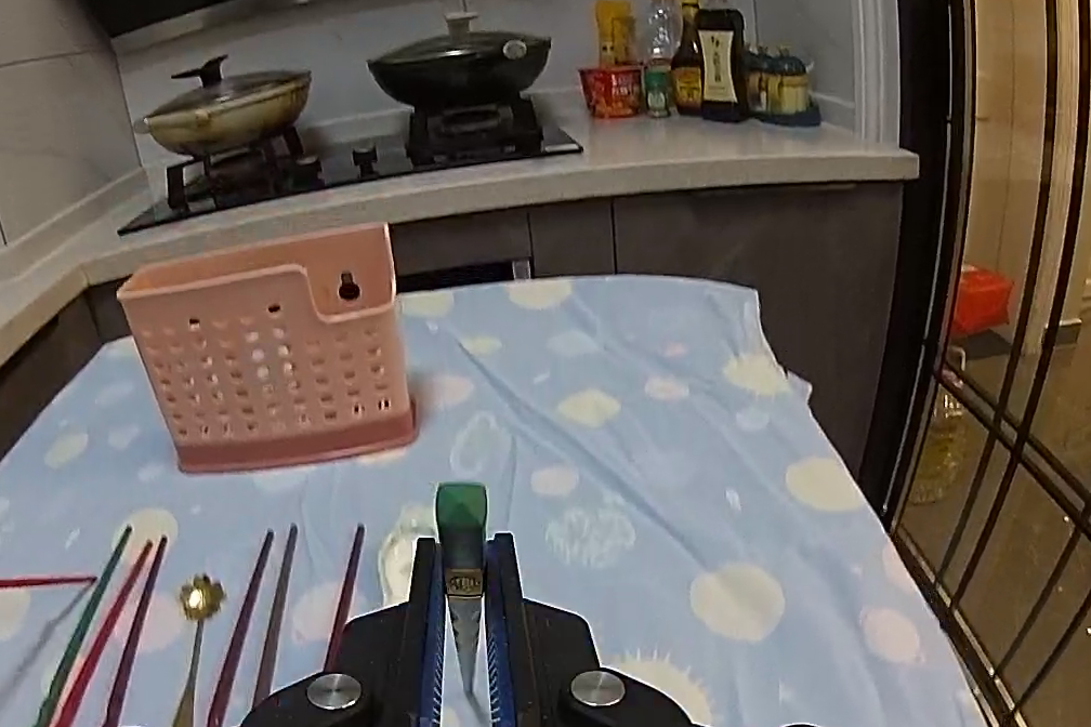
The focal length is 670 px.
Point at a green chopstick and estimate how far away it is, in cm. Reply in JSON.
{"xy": [51, 700], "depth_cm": 29.3}
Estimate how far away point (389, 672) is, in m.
0.08
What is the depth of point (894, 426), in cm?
111.9
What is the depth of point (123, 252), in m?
0.89
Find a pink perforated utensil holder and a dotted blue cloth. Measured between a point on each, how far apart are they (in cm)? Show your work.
Pink perforated utensil holder: pixel (274, 348), depth ~ 42.6 cm
Dotted blue cloth: pixel (670, 490), depth ~ 39.5 cm
Difference across the image ~ 26.5 cm
Depth difference = 42.6 - 39.5 = 3.1 cm
Distance = sqrt(difference across the image**2 + depth difference**2) = sqrt(26.5**2 + 3.1**2) = 26.7 cm
